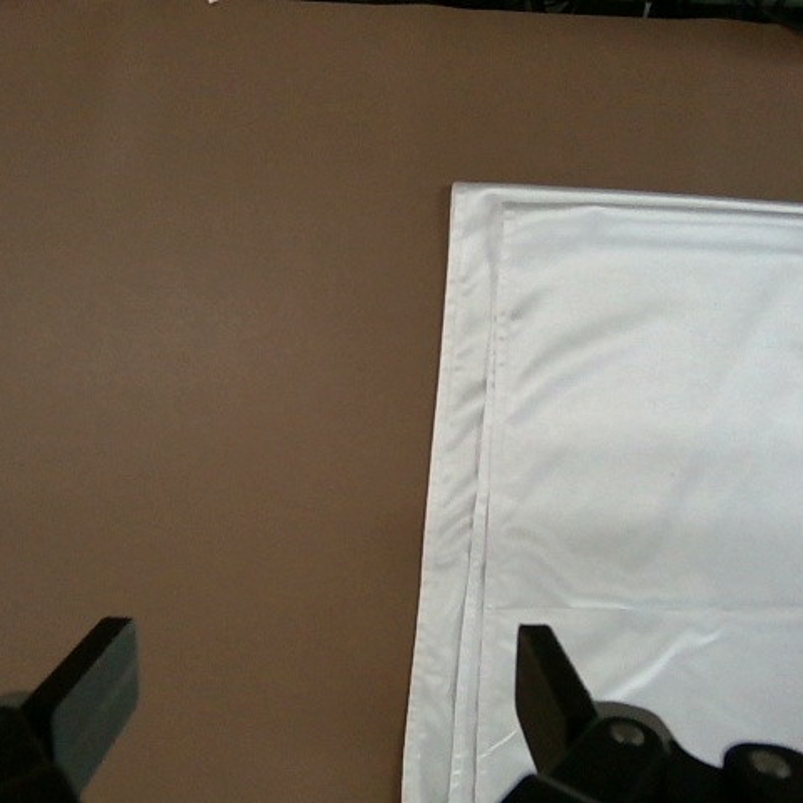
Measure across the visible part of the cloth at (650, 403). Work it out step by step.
Physical span: about 45.4 cm
Opposite edges: (650, 196), (650, 708)
Span in the image = 708 - 196 = 512 px
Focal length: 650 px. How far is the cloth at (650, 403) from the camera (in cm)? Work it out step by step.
Depth = focal length * physical span / span in the image = 650 * 45.4 / 512 = 57.6 cm
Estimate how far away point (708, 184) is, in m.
0.566
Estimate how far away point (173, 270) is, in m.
0.570
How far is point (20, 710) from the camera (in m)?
0.115
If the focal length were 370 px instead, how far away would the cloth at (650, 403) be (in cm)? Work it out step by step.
Depth = focal length * physical span / span in the image = 370 * 45.4 / 512 = 32.8 cm
